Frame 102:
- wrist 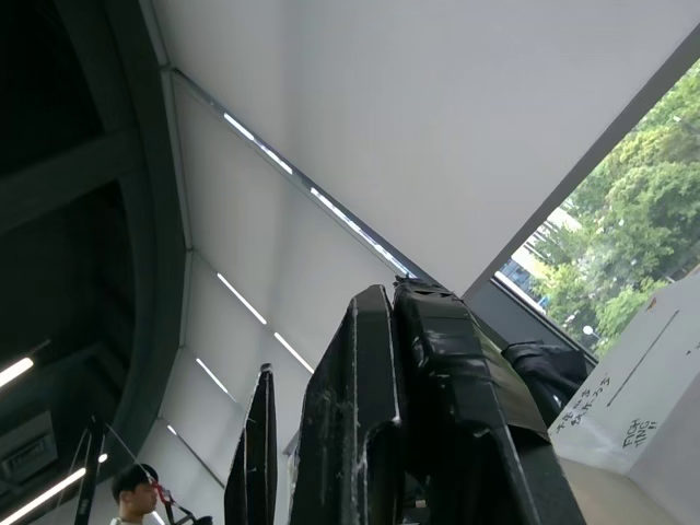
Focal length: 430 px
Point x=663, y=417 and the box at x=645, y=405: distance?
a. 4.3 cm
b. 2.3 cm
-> b
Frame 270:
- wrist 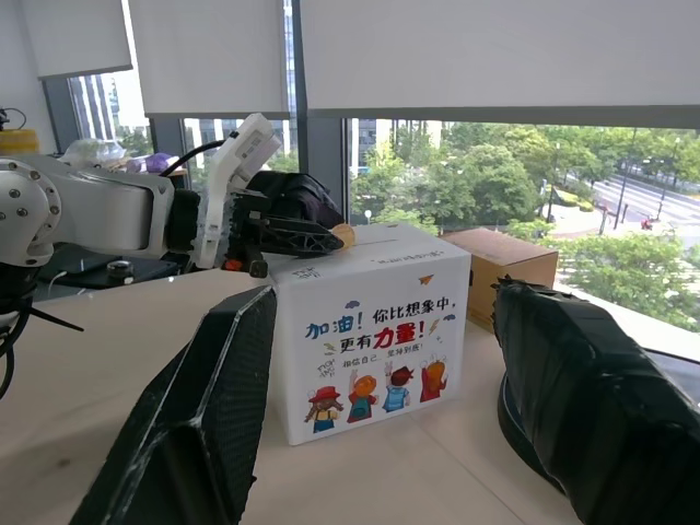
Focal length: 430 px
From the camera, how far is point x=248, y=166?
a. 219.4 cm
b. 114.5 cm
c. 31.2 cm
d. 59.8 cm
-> c
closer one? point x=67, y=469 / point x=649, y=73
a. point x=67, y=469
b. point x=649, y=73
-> a
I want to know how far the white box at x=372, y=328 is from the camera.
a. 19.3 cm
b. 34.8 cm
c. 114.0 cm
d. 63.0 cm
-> b
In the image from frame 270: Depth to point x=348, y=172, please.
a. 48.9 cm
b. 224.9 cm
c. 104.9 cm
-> c
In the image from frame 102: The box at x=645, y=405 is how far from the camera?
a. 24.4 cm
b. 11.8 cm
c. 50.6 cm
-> a
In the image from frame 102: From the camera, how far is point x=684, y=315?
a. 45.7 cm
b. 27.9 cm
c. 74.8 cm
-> b
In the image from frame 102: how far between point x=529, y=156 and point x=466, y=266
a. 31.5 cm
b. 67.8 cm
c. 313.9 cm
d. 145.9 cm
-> a
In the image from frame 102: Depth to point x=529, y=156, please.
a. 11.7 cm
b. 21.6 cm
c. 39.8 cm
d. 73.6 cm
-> d
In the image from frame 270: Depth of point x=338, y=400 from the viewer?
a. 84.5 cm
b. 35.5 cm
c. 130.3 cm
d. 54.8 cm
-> b
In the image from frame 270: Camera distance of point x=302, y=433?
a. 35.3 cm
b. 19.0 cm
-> a
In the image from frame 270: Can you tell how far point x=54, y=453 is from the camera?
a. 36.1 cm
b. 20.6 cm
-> a
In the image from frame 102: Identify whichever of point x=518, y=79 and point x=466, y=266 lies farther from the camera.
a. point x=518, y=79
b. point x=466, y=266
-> b
